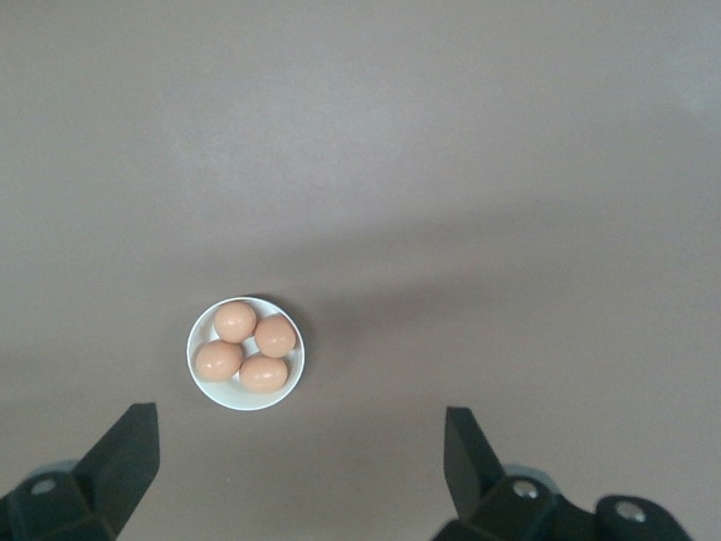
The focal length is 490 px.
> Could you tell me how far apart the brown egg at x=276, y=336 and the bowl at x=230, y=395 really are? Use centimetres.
approx. 8.6 centimetres
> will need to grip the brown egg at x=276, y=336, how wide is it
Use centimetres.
approx. 3.9 centimetres
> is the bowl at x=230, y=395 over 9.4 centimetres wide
yes
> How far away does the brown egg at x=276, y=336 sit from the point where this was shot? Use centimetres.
approx. 48.3 centimetres
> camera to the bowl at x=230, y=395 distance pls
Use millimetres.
approx. 506 millimetres
